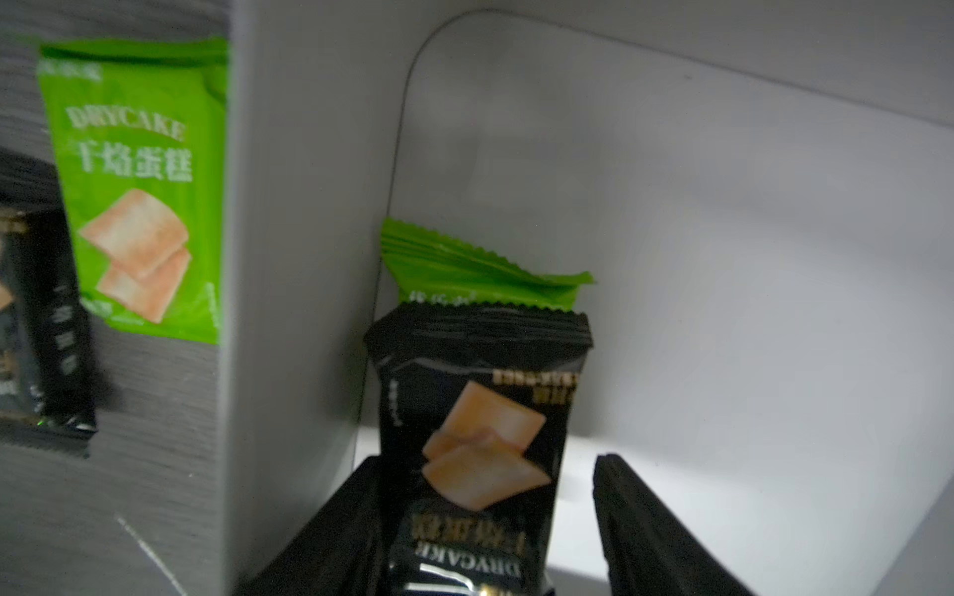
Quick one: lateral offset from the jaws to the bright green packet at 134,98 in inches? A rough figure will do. left 3
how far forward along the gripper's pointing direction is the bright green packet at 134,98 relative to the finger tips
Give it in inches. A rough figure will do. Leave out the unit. 1
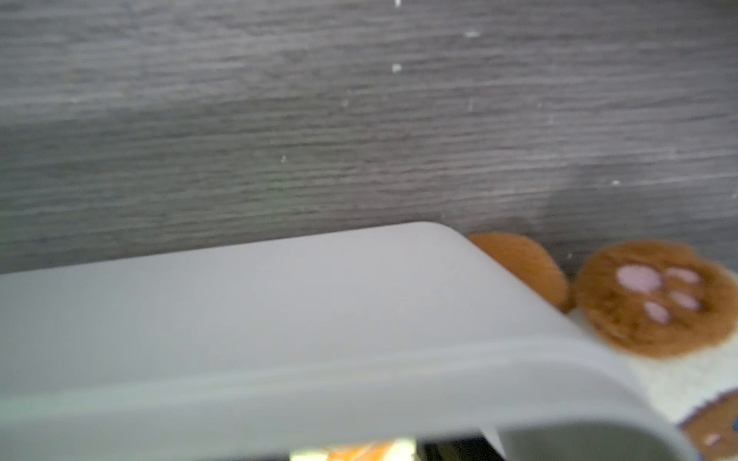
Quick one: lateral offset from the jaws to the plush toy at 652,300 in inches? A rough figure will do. right 3
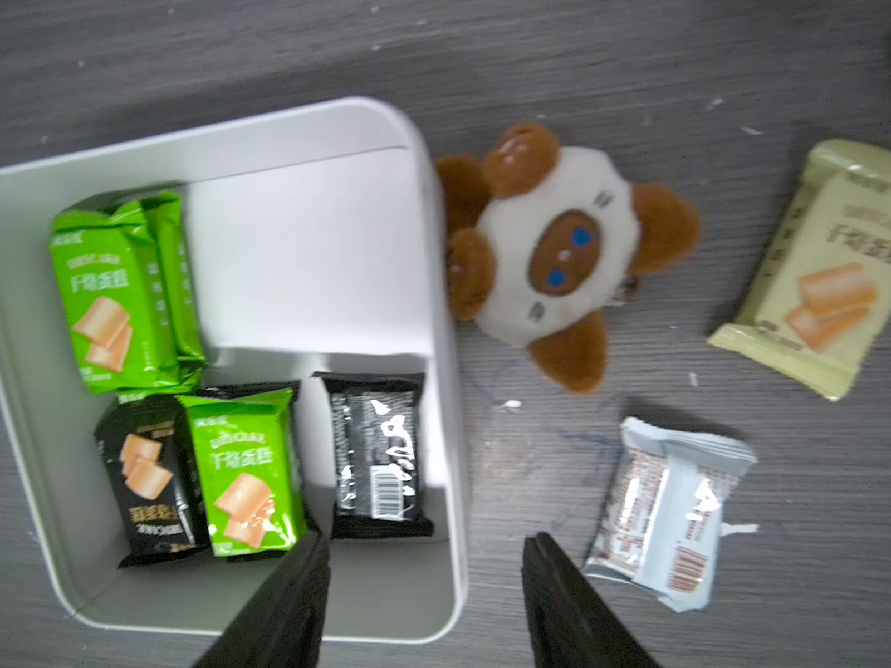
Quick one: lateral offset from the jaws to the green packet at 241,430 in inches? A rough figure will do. left 3
